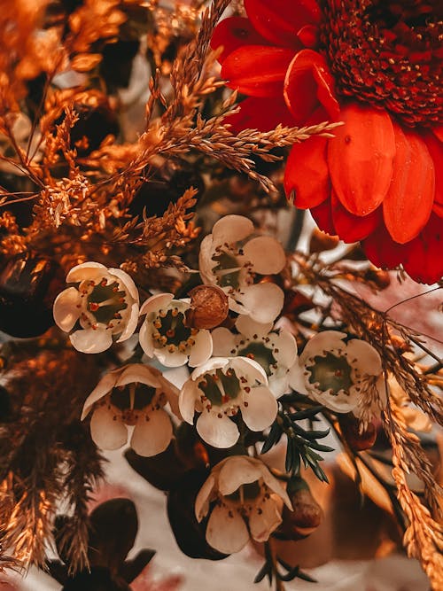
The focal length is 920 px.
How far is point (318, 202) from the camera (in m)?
0.13
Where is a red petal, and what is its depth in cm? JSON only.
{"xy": [409, 187], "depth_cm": 12.8}
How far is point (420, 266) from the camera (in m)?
0.13
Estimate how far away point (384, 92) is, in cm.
13.2
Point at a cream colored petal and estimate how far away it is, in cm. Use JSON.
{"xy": [226, 531], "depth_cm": 14.2}
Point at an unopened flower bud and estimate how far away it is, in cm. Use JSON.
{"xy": [300, 511], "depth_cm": 14.4}
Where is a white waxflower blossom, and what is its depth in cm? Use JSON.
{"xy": [243, 267], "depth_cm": 14.1}
